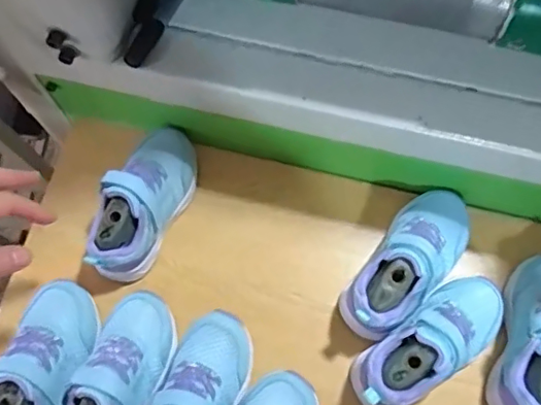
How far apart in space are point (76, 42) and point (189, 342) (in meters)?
0.268

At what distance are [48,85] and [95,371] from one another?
0.271 metres

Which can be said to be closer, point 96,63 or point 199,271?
point 96,63

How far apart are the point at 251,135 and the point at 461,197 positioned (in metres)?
0.211

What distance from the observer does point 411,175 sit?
1.879 ft

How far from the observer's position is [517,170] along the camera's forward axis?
0.472m

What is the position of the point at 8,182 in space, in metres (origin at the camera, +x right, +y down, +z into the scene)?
(-0.204, -0.015, 0.453)

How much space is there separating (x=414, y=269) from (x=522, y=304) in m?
0.112

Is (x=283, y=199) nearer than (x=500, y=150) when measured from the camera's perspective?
No

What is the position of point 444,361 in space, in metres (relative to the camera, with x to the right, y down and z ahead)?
(0.139, 0.126, 0.460)

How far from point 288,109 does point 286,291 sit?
178mm

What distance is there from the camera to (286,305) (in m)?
0.553

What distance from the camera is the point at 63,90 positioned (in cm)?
55.6

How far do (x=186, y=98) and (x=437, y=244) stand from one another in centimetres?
25.6

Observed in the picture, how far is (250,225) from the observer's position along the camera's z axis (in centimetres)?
58.3

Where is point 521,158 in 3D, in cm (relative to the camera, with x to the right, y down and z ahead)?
(20.1, -3.5, 46.1)

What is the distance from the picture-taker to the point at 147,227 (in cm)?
52.8

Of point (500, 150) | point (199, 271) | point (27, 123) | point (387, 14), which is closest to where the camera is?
point (387, 14)

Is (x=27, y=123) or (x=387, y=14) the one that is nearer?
(x=387, y=14)

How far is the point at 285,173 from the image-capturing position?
59.8cm

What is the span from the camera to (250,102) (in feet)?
1.613

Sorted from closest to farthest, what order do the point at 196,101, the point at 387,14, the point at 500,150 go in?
the point at 387,14
the point at 500,150
the point at 196,101

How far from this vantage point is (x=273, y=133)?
58.3cm
